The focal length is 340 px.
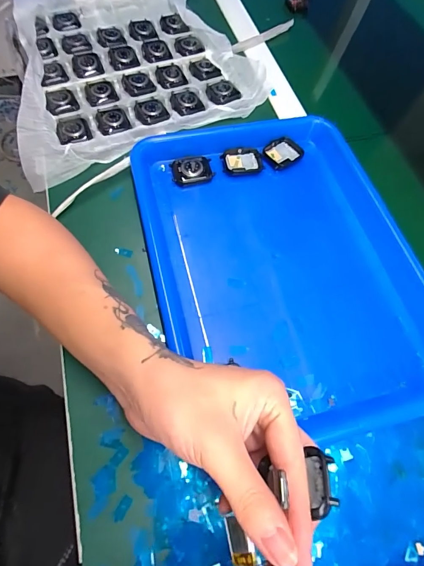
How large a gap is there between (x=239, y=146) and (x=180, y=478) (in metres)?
0.343

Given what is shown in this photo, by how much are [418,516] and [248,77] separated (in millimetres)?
494

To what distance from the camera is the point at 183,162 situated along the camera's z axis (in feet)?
1.232

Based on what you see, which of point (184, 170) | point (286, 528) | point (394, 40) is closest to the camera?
point (286, 528)

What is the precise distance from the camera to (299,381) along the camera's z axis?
12.15 inches

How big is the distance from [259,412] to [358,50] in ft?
4.118

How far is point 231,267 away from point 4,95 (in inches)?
59.61

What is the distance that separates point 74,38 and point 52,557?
633mm

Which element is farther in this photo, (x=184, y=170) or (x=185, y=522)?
(x=184, y=170)

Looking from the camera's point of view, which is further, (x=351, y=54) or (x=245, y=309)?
(x=351, y=54)

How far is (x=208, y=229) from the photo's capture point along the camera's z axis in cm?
35.4

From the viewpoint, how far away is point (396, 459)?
0.292m

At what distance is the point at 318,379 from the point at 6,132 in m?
1.523

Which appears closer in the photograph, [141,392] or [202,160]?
[141,392]

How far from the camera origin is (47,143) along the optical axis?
36.0 cm

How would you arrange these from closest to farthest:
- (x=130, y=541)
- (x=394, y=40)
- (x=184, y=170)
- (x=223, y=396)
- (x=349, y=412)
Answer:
1. (x=223, y=396)
2. (x=130, y=541)
3. (x=349, y=412)
4. (x=184, y=170)
5. (x=394, y=40)

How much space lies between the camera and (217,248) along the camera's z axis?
346 millimetres

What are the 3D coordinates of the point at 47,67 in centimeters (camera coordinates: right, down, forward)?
(-22.1, -28.9, 41.9)

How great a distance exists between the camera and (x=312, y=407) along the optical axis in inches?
11.76

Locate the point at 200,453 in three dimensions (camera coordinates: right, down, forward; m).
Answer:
(-0.007, 0.088, 0.185)

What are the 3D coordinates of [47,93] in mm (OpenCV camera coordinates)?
(-206, -238, 395)

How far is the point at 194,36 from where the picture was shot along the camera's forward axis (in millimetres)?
473

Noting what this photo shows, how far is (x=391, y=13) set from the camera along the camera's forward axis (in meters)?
0.899
